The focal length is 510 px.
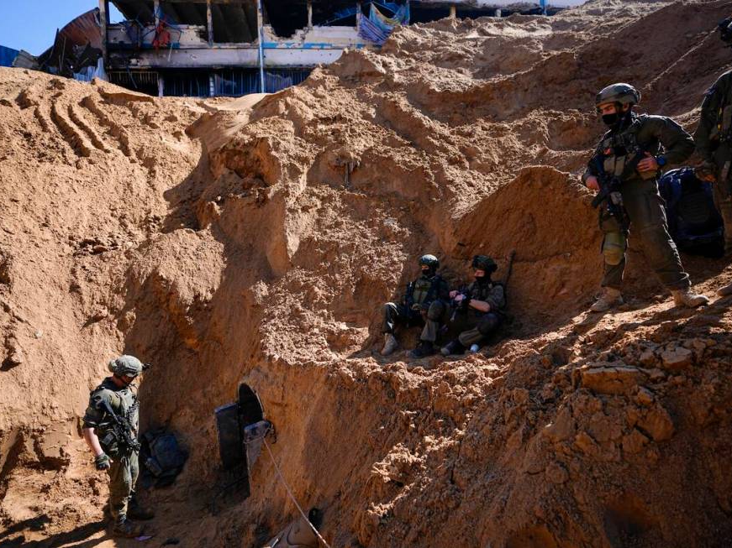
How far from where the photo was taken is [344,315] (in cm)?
688

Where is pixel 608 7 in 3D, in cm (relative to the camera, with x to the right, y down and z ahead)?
(559, -616, 1204)

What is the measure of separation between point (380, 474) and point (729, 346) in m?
2.65

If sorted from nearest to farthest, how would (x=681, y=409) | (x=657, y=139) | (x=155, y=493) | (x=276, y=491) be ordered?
(x=681, y=409), (x=657, y=139), (x=276, y=491), (x=155, y=493)

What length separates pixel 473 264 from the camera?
20.0 feet

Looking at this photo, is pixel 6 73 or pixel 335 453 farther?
pixel 6 73

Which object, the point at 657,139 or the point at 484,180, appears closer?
the point at 657,139

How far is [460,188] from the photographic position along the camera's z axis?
7.86m

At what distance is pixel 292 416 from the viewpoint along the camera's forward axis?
602 cm

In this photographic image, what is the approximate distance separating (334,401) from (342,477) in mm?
865

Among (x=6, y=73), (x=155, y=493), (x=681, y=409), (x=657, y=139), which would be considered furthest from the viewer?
(x=6, y=73)

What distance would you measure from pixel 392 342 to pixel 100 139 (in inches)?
276

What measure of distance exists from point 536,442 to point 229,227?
21.2 feet

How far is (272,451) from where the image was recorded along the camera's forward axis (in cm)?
606

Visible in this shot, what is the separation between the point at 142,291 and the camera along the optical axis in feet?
25.9

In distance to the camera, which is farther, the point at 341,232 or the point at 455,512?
the point at 341,232

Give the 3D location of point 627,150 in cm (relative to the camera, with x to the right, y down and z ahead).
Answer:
(227, -108, 454)

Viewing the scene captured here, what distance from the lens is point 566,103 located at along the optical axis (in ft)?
29.4

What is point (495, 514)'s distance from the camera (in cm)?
325

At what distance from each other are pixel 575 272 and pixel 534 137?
12.0 feet

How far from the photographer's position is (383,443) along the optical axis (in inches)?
187

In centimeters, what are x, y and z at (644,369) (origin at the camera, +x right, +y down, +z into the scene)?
(177, 61, 333)

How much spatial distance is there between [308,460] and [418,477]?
5.31 feet
